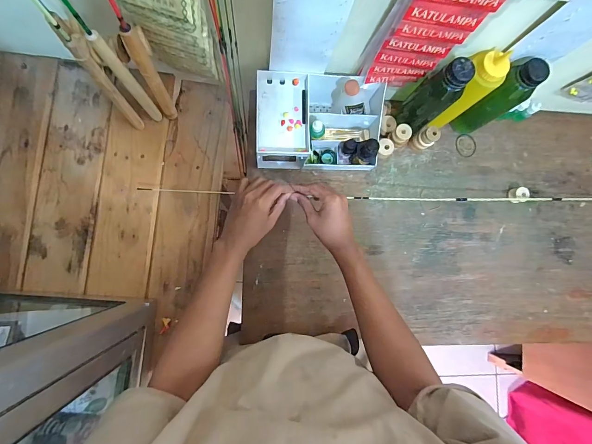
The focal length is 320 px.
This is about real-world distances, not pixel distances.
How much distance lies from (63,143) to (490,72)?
677 mm

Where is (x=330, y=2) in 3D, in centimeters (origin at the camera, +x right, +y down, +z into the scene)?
(4.0, -25.5, 36.9)

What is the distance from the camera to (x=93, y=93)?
1.686 feet

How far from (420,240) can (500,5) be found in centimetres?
39.5

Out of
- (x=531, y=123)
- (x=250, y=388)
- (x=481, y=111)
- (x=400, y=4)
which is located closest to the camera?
(x=250, y=388)

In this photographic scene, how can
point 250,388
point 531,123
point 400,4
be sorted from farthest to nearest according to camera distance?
point 531,123
point 400,4
point 250,388

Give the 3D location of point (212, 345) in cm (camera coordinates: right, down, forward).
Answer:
(-10.8, 16.0, 41.0)

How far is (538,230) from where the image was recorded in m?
0.677

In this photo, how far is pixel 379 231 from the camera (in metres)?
0.636

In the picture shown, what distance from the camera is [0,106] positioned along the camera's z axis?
49.3 centimetres

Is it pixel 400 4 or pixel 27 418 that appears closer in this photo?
pixel 27 418

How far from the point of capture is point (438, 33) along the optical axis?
1.392 feet

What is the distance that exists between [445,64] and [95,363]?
0.613 m

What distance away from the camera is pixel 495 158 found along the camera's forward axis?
0.671 metres

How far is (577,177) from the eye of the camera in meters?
0.695

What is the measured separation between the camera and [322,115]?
623mm

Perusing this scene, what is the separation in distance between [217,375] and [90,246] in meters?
0.304

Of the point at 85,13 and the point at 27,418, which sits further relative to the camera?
the point at 85,13

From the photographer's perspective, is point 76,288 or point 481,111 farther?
point 481,111

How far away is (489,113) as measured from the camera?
0.579m

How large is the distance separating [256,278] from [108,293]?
0.240 meters

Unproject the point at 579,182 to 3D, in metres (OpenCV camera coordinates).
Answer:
(0.620, -0.086, 0.696)

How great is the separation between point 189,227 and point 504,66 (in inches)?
21.77
